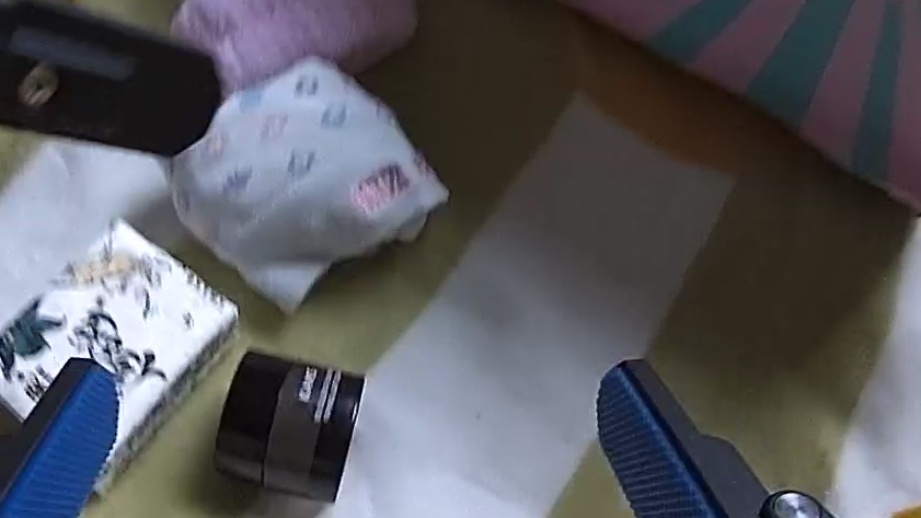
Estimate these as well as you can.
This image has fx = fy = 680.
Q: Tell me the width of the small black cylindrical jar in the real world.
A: Approximately 3.1 centimetres.
